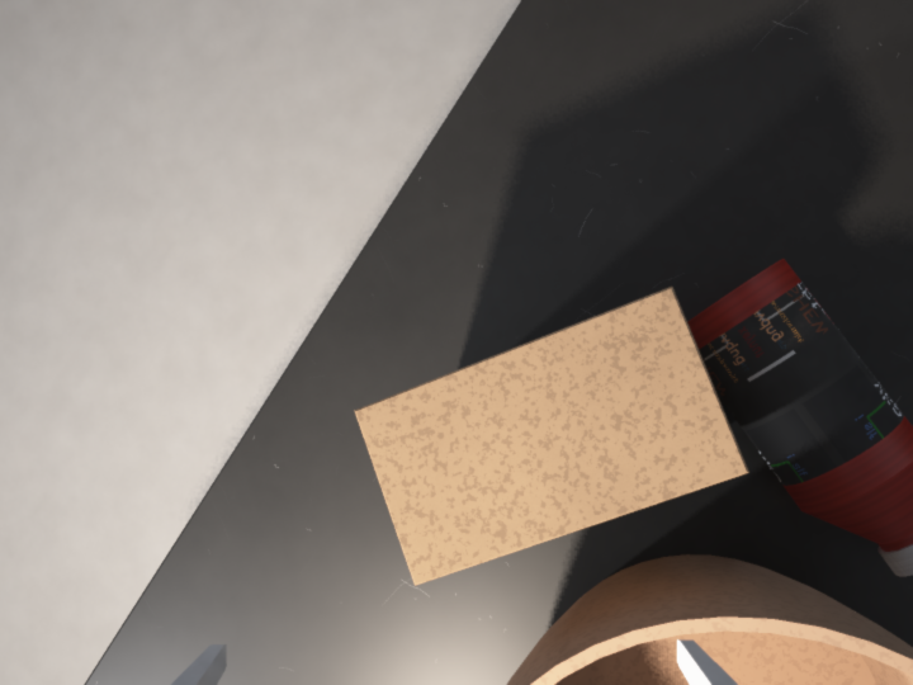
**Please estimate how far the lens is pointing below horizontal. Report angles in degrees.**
77

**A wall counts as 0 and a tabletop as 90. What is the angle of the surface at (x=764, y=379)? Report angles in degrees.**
64

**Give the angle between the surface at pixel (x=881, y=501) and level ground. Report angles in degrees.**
34

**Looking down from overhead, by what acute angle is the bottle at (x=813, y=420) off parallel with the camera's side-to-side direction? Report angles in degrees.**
56

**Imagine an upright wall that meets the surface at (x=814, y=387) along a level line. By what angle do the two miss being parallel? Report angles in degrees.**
87

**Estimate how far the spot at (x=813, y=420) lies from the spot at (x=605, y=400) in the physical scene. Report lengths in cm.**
14.2

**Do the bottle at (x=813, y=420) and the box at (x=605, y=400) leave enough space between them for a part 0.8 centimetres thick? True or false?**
False.

